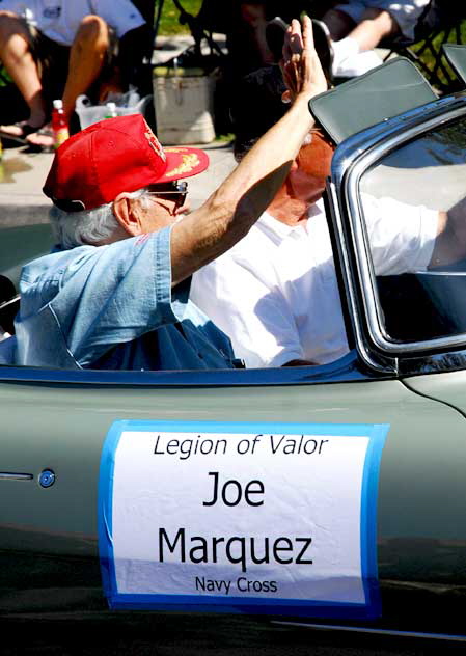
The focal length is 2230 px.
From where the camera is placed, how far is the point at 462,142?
4867mm

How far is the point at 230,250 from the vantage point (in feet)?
19.6

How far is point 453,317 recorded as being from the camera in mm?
4348

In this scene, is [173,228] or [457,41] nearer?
[173,228]

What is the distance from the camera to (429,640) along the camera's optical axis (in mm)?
3934

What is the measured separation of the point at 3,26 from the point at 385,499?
10453 millimetres

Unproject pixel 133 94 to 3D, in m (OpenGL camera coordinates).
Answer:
(-0.61, 1.42, -13.53)

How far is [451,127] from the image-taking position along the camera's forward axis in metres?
4.86

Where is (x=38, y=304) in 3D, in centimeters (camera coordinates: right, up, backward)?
(-45, 5, -514)

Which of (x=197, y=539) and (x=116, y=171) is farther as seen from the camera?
(x=116, y=171)

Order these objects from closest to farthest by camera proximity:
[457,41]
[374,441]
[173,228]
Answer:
1. [374,441]
2. [173,228]
3. [457,41]

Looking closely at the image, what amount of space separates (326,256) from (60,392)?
1.66m

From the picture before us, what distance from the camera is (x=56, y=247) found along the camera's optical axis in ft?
18.3

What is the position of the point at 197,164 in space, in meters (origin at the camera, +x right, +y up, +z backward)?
(-0.09, 0.43, -5.83)

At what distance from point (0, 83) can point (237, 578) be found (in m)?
14.2

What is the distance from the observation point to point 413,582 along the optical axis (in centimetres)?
389

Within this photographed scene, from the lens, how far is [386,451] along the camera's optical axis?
13.1 feet

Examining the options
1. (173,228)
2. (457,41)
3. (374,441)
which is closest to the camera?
(374,441)

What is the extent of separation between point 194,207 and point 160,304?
20.8 ft

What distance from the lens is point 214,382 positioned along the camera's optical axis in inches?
174

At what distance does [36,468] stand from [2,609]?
33cm

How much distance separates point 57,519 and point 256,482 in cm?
45
